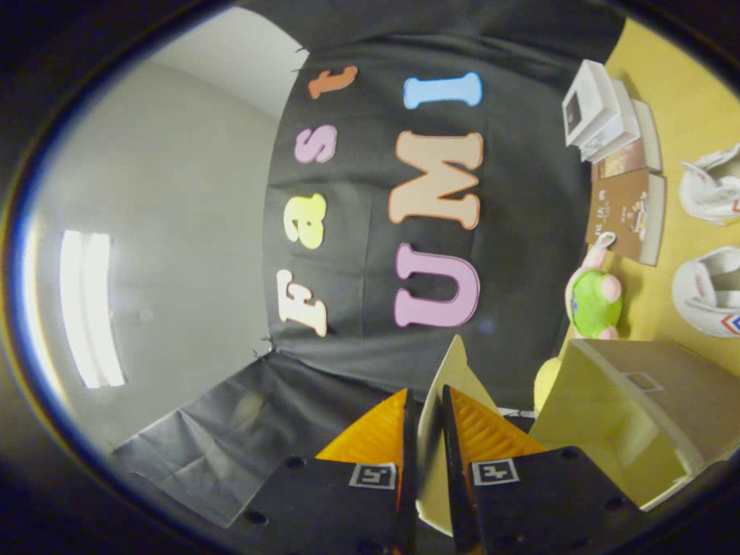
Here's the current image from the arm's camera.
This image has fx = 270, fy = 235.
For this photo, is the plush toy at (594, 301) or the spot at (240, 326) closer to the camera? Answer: the plush toy at (594, 301)
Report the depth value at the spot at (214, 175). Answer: 52.5 in
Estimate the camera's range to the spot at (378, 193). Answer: 38.2 in
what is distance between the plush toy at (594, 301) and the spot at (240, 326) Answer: 65.1 in
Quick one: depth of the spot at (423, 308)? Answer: 38.8 in
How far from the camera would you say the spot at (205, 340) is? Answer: 50.6 in
